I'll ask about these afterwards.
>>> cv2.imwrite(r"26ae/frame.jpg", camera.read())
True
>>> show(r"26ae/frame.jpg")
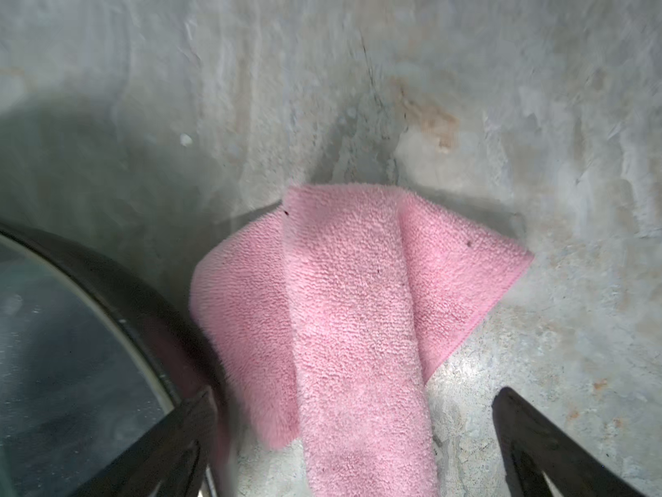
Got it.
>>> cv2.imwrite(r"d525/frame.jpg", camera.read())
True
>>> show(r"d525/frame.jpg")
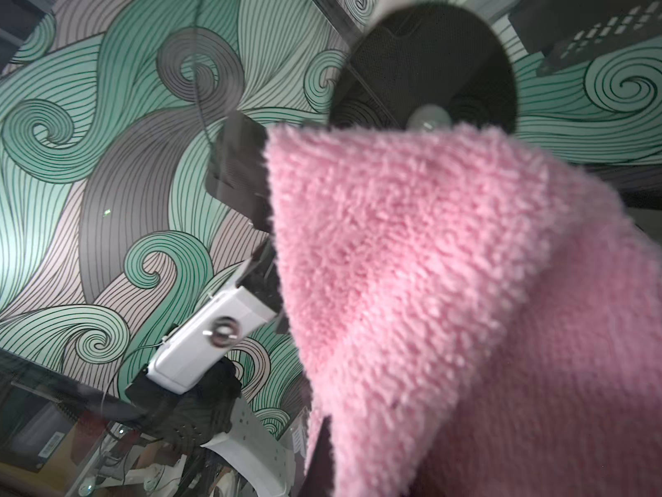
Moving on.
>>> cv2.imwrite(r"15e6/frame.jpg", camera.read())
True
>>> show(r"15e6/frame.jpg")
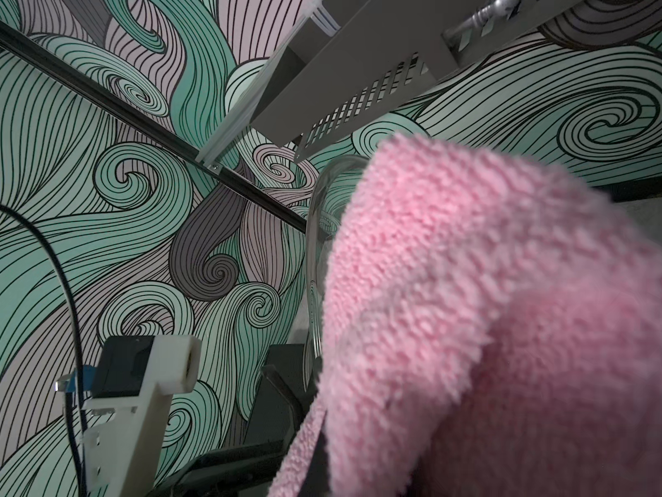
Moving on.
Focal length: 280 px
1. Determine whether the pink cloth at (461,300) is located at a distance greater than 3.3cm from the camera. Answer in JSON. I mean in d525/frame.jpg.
{"result": true}
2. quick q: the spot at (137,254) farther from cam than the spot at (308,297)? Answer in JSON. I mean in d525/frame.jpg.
{"result": true}
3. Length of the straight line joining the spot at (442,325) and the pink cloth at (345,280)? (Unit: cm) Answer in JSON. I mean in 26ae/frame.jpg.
{"result_cm": 7.4}
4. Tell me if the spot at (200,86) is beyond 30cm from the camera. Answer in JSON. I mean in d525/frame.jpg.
{"result": true}
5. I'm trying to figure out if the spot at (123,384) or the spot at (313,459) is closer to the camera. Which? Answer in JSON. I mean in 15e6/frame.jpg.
{"result": "spot at (313,459)"}
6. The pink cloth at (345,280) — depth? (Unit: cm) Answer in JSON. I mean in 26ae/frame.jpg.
{"result_cm": 14.3}
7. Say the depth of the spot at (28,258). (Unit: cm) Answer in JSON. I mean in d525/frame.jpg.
{"result_cm": 62.9}
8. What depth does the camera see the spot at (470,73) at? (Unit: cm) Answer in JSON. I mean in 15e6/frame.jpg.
{"result_cm": 32.7}
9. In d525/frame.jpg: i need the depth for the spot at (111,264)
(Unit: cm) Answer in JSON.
{"result_cm": 66.9}
